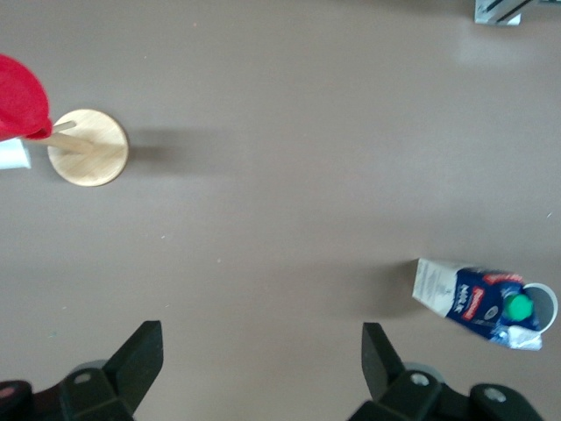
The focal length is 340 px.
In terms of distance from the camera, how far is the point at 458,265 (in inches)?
22.19

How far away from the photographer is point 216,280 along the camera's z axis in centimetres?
58.5

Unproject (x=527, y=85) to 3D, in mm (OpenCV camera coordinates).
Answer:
(431, -228, 595)

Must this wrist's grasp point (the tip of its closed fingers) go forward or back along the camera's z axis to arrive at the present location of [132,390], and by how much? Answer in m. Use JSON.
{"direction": "back", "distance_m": 0.042}

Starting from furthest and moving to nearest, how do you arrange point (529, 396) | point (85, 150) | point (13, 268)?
point (529, 396) → point (13, 268) → point (85, 150)

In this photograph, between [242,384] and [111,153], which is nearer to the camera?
[111,153]

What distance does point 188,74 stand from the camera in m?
0.56

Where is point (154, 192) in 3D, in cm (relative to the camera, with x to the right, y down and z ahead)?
(-21.5, -3.6, 56.8)

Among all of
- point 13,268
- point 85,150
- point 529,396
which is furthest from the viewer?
point 529,396

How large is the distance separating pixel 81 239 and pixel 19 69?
1.129ft

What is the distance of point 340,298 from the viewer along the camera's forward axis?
0.60 m

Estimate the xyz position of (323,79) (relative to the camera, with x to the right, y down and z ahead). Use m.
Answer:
(0.067, -0.228, 0.572)

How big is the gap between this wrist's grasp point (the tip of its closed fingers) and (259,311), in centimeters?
44.5

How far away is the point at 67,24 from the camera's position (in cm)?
53.9

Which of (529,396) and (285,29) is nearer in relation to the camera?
(285,29)

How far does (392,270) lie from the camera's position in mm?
604

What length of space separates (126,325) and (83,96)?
0.39 meters

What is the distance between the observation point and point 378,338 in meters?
0.14

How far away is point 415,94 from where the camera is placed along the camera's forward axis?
1.916 ft

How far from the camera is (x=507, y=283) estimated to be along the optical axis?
0.43m

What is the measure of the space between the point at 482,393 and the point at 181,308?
552 millimetres

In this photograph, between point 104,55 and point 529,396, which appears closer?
point 104,55

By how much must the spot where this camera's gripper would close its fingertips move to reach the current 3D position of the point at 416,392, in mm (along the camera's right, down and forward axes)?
(50, -10, -65)

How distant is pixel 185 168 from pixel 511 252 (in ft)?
1.97

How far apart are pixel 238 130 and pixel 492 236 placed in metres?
0.49

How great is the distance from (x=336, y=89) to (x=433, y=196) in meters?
0.25

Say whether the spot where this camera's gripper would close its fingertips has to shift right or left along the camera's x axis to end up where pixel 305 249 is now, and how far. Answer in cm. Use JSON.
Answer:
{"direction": "right", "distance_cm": 4.9}
